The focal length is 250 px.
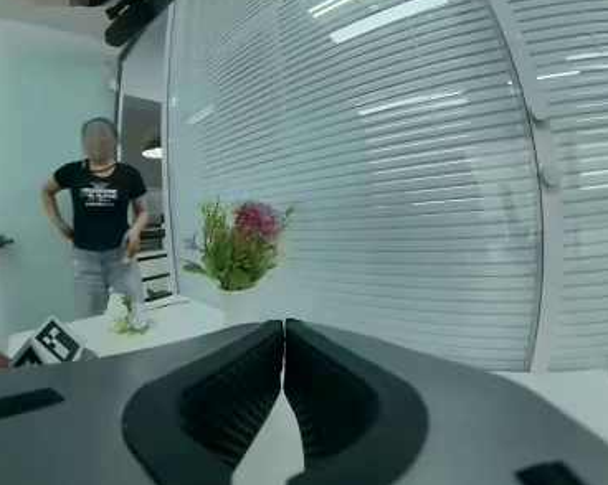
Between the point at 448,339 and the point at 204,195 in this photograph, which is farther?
the point at 204,195

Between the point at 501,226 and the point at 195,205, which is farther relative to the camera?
the point at 195,205

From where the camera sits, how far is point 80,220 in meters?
0.97

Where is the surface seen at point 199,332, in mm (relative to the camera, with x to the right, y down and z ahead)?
(-275, 249, 635)

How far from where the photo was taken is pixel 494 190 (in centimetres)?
37.0

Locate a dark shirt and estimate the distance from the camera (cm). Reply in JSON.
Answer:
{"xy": [99, 202], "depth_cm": 99.0}

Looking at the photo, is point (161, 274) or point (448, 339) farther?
point (161, 274)

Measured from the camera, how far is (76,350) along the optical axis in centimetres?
24.1

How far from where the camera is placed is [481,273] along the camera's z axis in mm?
406

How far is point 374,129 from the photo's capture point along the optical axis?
468 millimetres

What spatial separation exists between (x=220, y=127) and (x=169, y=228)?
0.47 metres

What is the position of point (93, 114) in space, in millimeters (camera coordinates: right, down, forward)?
(-1470, -829, 1236)

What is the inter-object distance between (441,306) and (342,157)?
1.190 feet

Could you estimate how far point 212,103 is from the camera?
718 mm

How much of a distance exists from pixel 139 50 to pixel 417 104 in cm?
200.1

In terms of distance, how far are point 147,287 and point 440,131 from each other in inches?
95.18

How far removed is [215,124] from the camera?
72.2 centimetres

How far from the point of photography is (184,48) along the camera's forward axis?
0.78m
